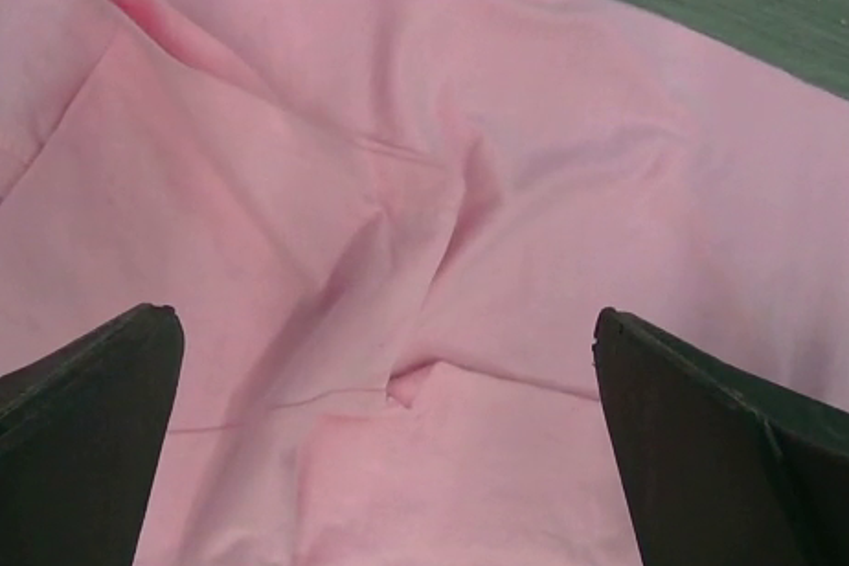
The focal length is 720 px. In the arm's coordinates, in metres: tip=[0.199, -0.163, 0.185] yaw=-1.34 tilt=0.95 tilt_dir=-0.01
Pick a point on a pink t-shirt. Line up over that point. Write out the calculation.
Pink t-shirt: pixel (226, 81)
Going straight down, the gripper lands at: (264, 297)
Offset right in the image ≈ -0.018 m
Offset up in the image ≈ 0.090 m
Image right, in the arm's axes = (cos(yaw), sin(yaw)) = (cos(-1.34), sin(-1.34)) = (0.229, -0.973)
Image up, in the arm's axes = (-sin(yaw), cos(yaw)) = (0.973, 0.229)
Move = offset right × image right + offset up × image up = -0.018 × (0.229, -0.973) + 0.090 × (0.973, 0.229) = (0.083, 0.038) m
New position = tip + move = (0.199, -0.163) + (0.083, 0.038) = (0.282, -0.125) m
Length of the move = √(0.083² + 0.038²) = 0.091 m
Lined up already (within 0.02 m)? 0.091 ≥ 0.02, so no
